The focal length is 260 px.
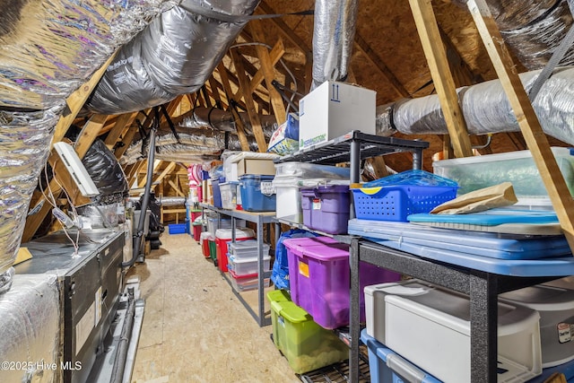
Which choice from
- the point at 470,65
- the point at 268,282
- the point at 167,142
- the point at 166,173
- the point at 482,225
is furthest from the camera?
the point at 166,173

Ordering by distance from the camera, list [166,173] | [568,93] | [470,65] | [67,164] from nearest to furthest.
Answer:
1. [568,93]
2. [67,164]
3. [470,65]
4. [166,173]

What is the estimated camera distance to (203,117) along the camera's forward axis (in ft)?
12.5

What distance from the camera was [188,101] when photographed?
17.5ft

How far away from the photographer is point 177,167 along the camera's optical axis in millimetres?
8023

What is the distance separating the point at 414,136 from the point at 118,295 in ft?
10.9

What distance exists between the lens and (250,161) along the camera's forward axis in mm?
2555

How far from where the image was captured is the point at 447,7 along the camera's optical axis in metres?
1.96

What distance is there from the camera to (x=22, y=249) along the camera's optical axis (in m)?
1.17

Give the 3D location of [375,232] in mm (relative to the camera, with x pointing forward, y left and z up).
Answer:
(978, -338, -158)

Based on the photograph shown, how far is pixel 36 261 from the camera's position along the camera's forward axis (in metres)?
1.16

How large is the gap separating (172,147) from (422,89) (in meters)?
3.60

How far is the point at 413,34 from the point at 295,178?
1.78 metres

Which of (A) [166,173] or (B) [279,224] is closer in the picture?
(B) [279,224]

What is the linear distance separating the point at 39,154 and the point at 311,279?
1198 mm

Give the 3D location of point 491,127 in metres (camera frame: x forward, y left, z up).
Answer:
(1.41, -1.13, 0.35)

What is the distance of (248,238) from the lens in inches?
119

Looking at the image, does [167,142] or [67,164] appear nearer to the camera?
[67,164]

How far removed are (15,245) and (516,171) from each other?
1.76 metres

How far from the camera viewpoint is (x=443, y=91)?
1.18 meters

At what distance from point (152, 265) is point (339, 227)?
11.8ft

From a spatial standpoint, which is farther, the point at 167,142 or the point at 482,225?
the point at 167,142

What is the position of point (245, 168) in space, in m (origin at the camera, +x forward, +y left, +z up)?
(2.53, 0.41, 0.23)
